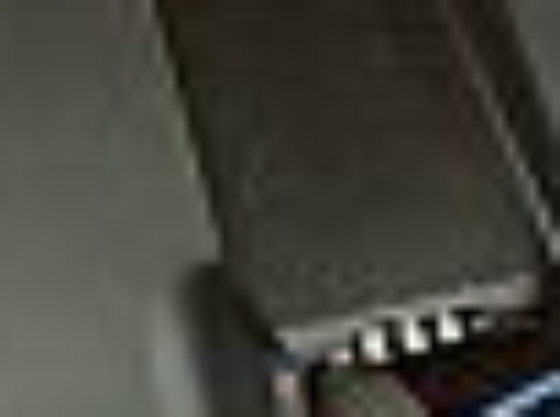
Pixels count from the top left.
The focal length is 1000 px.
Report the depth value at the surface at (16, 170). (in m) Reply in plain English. In camera coordinates, the surface at (16, 170) has a depth of 0.432 meters.
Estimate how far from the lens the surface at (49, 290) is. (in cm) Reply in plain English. The distance between the lens and the surface at (49, 290) is 42.2 centimeters.
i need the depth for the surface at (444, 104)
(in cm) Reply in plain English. The estimated depth of the surface at (444, 104) from the camera is 54.1 centimeters.
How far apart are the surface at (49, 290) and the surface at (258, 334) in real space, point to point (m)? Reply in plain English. From the surface at (49, 290) to the surface at (258, 334) it is 0.092 meters.
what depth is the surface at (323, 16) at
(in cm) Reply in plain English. The range from the camera to the surface at (323, 16) is 53.9 centimeters.
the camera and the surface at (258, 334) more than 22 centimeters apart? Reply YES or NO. YES
